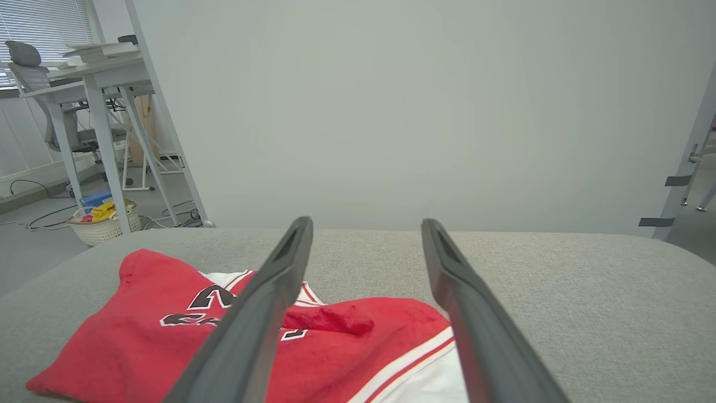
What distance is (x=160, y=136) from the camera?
2786mm

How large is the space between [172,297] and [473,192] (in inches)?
23.27

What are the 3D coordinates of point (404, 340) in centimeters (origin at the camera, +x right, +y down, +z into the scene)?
(4.1, 12.2, 23.7)

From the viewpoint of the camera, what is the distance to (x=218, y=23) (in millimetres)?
608

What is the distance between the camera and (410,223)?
27.59 inches

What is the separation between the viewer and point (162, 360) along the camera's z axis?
0.24m

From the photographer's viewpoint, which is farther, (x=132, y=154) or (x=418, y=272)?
(x=132, y=154)

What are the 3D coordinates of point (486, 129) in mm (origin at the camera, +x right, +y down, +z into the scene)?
(269, -149, 564)

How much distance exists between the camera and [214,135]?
29.20 inches

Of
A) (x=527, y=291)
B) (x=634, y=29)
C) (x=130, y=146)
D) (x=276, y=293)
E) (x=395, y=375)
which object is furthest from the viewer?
(x=130, y=146)

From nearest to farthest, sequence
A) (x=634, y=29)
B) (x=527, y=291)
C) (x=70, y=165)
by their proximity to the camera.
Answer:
(x=527, y=291)
(x=634, y=29)
(x=70, y=165)

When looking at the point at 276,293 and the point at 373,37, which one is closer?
the point at 276,293

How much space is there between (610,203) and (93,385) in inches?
33.69

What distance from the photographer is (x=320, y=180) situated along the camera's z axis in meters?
0.72

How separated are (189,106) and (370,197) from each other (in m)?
0.54

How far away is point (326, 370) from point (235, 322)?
0.18 meters

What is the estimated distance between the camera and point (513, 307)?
287 mm

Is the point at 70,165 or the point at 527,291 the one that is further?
the point at 70,165

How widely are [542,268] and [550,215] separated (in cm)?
33.2

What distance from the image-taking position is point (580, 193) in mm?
569

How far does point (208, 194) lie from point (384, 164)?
559 mm

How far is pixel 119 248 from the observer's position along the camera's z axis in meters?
0.51

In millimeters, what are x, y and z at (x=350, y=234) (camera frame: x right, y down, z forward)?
(-11, 60, 480)
